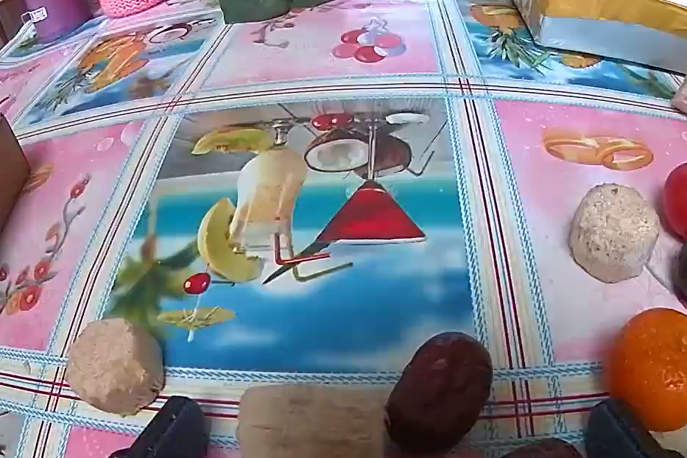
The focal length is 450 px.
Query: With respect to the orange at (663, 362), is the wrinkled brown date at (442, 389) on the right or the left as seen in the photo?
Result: Left
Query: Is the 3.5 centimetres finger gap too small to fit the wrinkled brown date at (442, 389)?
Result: Nope
